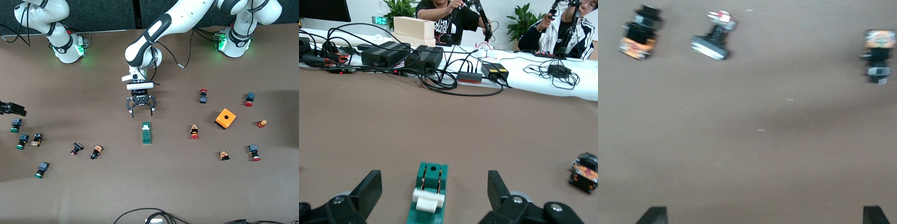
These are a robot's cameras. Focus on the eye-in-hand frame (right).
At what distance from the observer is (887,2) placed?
17.69 inches

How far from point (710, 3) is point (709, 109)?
162mm

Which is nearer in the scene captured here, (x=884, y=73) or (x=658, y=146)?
(x=884, y=73)

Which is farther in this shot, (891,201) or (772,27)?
(891,201)

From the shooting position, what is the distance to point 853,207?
55.4 cm

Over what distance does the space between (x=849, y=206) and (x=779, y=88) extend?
0.23 metres

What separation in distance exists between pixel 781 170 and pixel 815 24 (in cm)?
23.8

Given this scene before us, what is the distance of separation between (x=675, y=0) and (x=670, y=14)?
0.02 m

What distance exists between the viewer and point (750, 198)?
1.894ft

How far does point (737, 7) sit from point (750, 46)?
59 millimetres

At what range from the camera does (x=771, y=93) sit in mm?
516

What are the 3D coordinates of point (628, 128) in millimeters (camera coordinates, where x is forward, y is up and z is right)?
(572, -25, -190)

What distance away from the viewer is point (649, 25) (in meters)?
0.49

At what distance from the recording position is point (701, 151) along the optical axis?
22.22 inches

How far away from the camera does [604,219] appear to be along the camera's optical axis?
636 mm

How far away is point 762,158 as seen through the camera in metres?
0.55

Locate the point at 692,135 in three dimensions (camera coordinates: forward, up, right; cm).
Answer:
(55.9, -3.8, -8.7)

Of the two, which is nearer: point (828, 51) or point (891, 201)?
point (828, 51)

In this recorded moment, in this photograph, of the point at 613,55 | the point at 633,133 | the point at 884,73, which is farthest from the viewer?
the point at 633,133

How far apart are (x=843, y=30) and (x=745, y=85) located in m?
0.17

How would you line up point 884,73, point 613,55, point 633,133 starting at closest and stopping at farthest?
point 884,73, point 613,55, point 633,133

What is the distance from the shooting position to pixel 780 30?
486mm

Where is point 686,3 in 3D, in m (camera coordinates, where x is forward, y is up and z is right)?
(0.496, 0.158, -0.088)
